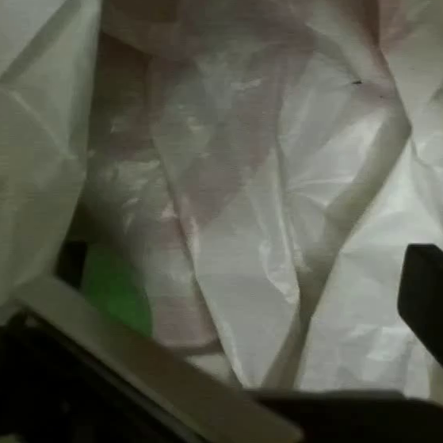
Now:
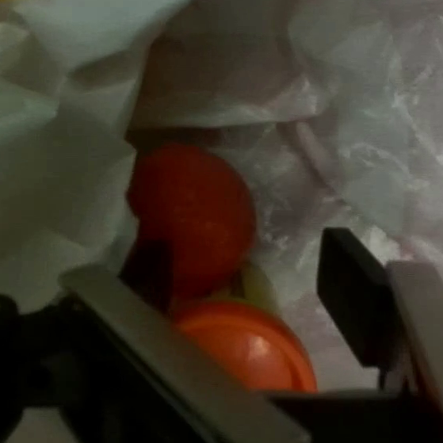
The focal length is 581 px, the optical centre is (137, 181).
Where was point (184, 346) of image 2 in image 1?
on the gripper
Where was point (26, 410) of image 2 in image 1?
on the gripper
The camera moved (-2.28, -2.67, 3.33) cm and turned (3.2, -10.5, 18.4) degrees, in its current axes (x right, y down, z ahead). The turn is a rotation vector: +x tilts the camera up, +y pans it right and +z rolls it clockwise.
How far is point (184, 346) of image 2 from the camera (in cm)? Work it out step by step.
Same point in image 1: it moves with the camera, so can't triangulate
Estimated depth: about 9.6 cm
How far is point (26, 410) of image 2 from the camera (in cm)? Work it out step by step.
Same point in image 1: it moves with the camera, so can't triangulate
Estimated depth: about 8.9 cm
